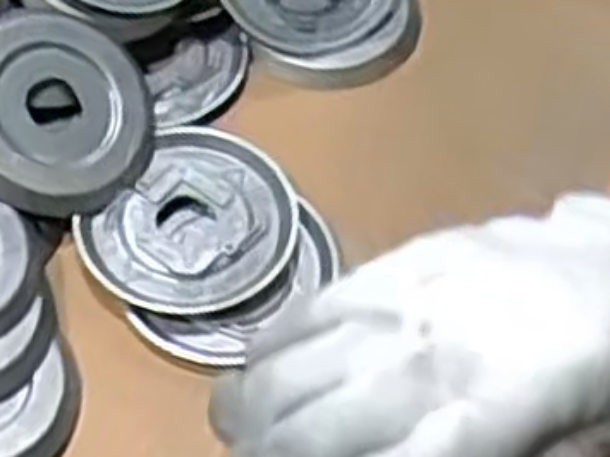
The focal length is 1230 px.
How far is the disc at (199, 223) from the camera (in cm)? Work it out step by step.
Opposite edges: (122, 306), (272, 158)
Real size ≈ 8.2 cm
Size in pixels = √((272 − 122)² + (306 − 158)²) = 211 px
Depth = focal length × real size ÷ size in pixels = 1230 × 8.2 ÷ 211 = 47.8 cm
